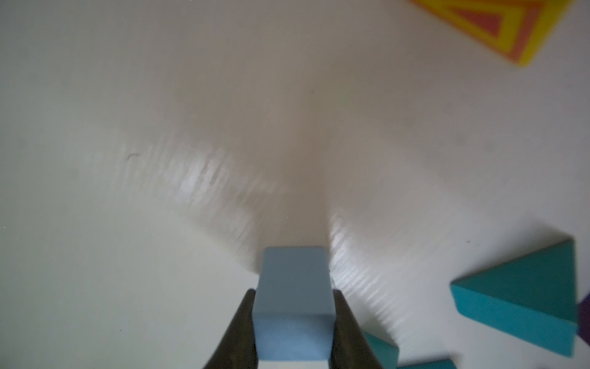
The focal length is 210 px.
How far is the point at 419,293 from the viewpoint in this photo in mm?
114

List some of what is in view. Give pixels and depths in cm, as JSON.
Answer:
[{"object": "pale blue cube", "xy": [293, 306], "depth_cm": 7.3}, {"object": "teal wedge", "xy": [523, 297], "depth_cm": 9.0}]

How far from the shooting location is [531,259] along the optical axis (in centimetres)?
10.0

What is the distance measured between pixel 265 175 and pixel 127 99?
1.99 inches

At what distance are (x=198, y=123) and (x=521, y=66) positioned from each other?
0.107 metres

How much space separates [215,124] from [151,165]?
0.098ft

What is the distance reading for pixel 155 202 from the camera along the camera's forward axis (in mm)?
84

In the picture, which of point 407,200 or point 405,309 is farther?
point 405,309

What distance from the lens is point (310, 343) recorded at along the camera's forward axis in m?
0.077

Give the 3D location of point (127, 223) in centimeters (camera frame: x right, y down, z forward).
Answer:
(-7.2, 1.6, 8.8)

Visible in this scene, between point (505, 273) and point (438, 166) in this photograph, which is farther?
point (505, 273)

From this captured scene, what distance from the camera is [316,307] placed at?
0.240ft

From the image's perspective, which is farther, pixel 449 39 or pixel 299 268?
pixel 299 268

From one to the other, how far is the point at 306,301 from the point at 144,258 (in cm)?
7.9

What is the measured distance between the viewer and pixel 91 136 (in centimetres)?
7.2

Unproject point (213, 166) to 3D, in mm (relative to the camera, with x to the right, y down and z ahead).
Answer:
(-31, -6, 78)

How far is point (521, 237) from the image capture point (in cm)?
9.6

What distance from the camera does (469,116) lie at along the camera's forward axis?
7.1cm
